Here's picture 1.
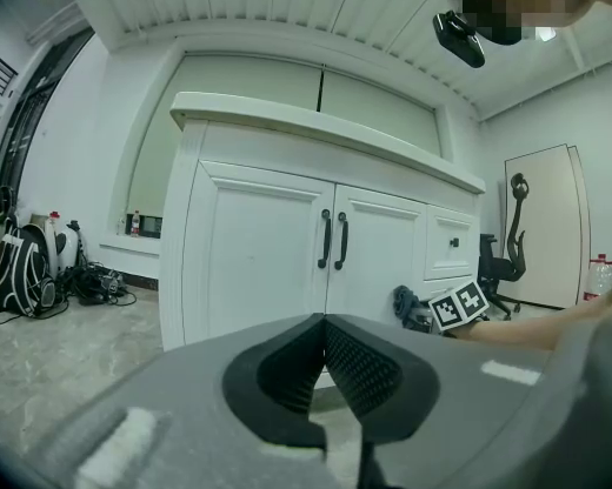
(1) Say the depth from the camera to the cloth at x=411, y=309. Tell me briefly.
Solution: Estimated at 38.8 cm.
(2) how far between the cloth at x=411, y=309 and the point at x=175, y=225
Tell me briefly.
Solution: I'd say 54.6 cm.
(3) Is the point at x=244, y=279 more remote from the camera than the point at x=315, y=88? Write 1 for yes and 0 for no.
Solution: 0
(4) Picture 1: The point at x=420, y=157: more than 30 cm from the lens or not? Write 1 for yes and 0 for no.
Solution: 1
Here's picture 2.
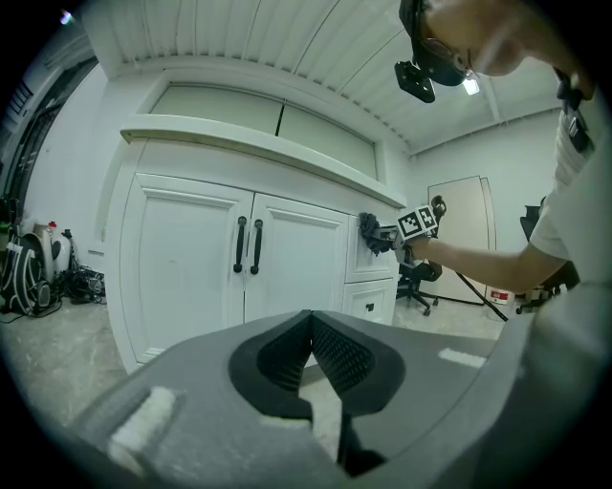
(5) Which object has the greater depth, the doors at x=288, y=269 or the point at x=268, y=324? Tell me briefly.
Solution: the doors at x=288, y=269
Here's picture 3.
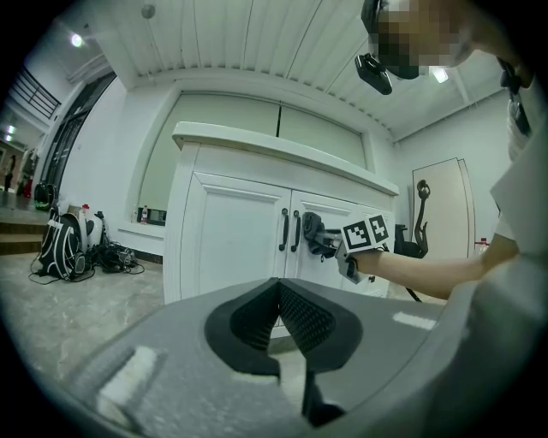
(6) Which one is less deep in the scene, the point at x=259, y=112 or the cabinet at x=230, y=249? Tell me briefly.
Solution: The cabinet at x=230, y=249 is closest.
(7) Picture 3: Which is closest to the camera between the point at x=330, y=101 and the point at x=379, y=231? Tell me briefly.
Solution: The point at x=379, y=231 is nearer the lens.
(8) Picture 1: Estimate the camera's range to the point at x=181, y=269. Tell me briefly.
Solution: It's about 29.7 cm away.
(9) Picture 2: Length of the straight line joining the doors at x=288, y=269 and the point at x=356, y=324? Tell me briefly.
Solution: About 27.8 cm.
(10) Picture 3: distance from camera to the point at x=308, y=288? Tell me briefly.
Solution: The camera is 8.6 cm from the point at x=308, y=288.
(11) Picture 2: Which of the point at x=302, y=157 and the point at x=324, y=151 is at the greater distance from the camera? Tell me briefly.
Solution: the point at x=324, y=151
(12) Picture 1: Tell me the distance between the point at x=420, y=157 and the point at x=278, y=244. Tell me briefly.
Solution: 42.1 cm or so.
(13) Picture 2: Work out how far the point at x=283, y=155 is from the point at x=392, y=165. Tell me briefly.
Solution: Roughly 259.4 cm.
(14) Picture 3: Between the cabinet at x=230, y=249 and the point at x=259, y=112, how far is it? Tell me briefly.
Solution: Estimated: 209.4 cm.
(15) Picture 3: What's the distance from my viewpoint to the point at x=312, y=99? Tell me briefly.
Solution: It's about 163.5 cm away.
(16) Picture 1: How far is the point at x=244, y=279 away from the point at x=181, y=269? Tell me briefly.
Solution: ~11.8 cm
